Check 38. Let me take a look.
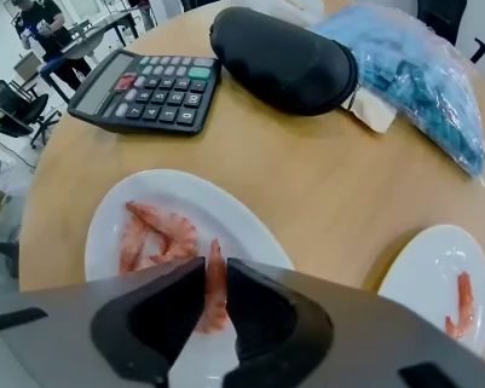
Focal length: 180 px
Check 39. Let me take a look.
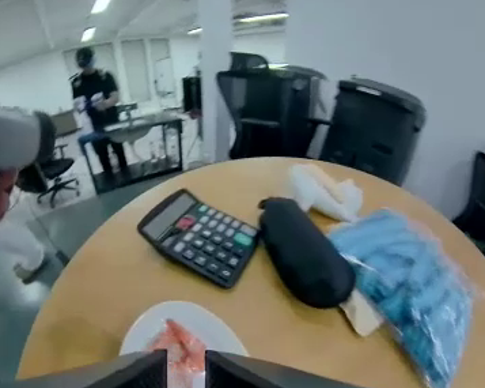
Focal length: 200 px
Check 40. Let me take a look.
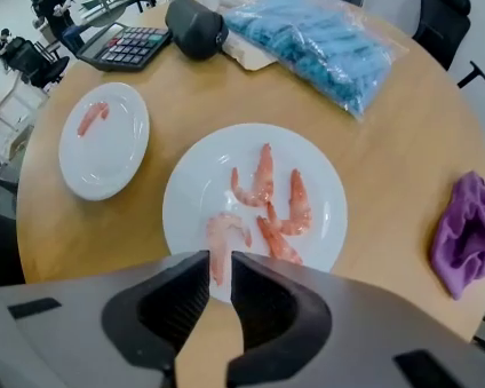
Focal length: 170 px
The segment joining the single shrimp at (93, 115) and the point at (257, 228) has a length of 9.6 inches.
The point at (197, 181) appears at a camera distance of 5.7 inches.
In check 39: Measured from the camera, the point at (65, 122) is 138.3 inches away.
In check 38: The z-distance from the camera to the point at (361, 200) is 5.1 inches.
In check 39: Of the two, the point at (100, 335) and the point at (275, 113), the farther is the point at (275, 113).
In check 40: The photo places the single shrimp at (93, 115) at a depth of 6.3 inches.
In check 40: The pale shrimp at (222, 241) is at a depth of 5.7 inches.
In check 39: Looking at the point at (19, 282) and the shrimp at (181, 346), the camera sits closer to the shrimp at (181, 346).
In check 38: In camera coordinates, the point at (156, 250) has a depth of 4.5 inches.
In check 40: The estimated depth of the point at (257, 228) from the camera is 5.6 inches.
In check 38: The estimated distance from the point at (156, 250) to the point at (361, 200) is 5.9 inches.
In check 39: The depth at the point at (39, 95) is 125.1 inches.
